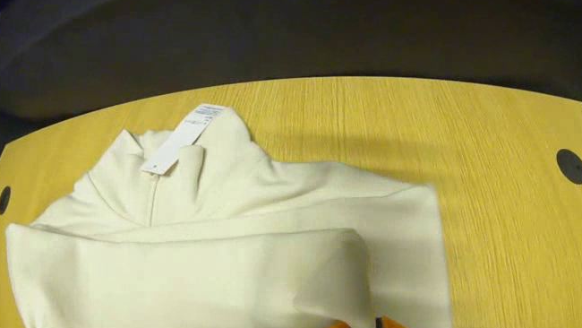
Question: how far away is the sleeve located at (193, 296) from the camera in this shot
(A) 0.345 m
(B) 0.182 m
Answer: (B)

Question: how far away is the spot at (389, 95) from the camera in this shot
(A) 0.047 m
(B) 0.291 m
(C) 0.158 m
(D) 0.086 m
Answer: (B)

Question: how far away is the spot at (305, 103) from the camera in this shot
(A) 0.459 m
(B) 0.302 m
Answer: (B)

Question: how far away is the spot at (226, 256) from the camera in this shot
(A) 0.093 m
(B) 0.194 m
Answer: (B)

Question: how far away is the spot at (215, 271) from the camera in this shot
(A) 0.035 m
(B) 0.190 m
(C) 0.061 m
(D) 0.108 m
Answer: (B)

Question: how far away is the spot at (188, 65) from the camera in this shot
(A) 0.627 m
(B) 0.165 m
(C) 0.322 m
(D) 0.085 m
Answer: (C)

